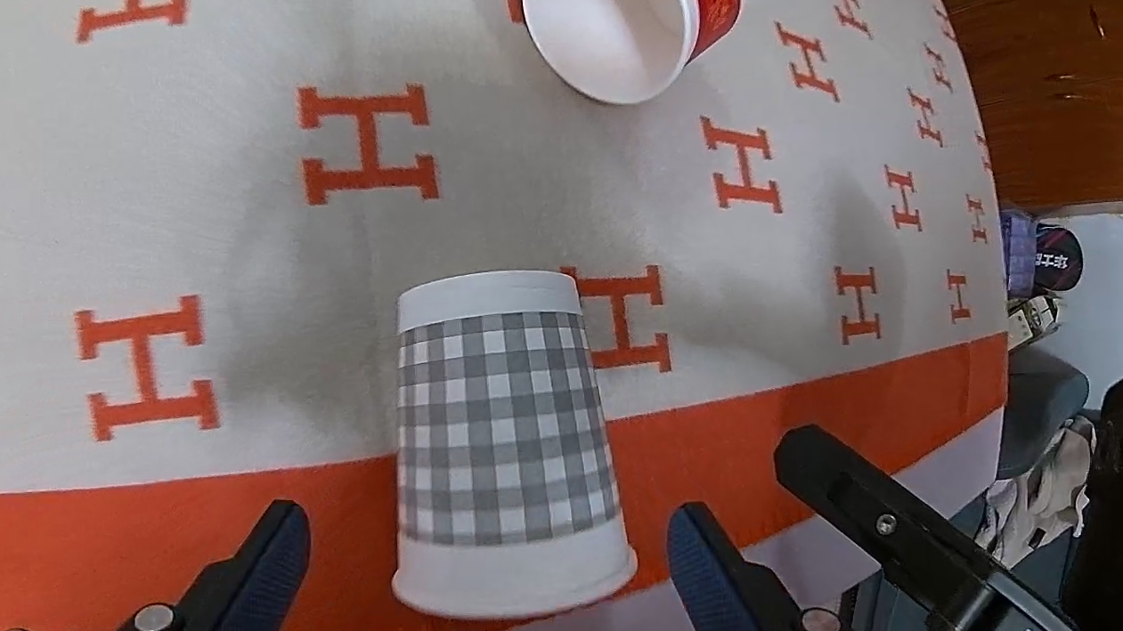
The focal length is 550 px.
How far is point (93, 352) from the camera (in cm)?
15.1
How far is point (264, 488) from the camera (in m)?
0.172
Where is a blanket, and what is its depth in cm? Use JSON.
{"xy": [39, 164], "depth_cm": 13.8}
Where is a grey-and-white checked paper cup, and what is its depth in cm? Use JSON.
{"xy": [504, 441], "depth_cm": 13.3}
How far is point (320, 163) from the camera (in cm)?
17.3
